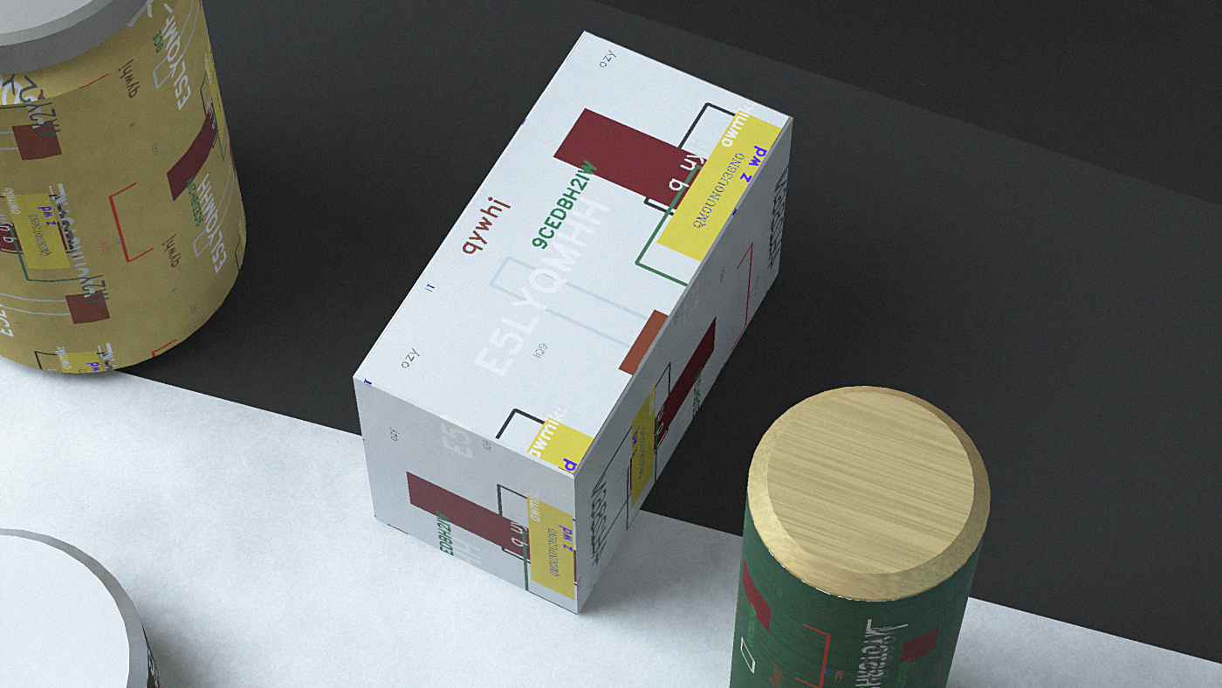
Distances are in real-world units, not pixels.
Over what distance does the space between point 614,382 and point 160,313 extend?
5.69 inches

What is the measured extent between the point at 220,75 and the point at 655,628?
0.736 ft

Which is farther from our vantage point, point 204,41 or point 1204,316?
point 1204,316

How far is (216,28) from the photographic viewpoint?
2.713 feet

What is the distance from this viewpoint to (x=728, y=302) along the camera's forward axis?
0.734m

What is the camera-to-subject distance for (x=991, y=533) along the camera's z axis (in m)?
0.737

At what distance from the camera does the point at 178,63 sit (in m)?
0.679

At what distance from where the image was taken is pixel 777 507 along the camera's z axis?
58.8 centimetres

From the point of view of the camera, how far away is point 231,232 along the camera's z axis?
757 millimetres

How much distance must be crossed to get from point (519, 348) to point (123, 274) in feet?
0.383

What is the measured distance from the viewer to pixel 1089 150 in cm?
189.1

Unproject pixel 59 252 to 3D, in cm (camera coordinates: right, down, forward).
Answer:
(-14.3, -2.4, 70.4)

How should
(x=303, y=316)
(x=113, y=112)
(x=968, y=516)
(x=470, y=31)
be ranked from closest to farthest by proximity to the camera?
(x=968, y=516)
(x=113, y=112)
(x=303, y=316)
(x=470, y=31)

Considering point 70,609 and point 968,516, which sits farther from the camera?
point 70,609

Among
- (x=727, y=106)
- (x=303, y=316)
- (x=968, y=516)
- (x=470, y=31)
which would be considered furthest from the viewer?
(x=470, y=31)

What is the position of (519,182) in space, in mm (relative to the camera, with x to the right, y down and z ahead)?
(-24, -42, 703)

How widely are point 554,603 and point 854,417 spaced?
151 mm

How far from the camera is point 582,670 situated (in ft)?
2.344

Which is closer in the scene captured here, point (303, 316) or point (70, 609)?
point (70, 609)

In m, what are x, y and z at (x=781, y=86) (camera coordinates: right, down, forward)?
(0.051, -0.077, 0.815)

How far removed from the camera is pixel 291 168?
800 millimetres

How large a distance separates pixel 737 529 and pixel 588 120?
11.8 centimetres

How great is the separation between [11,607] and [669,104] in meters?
0.213
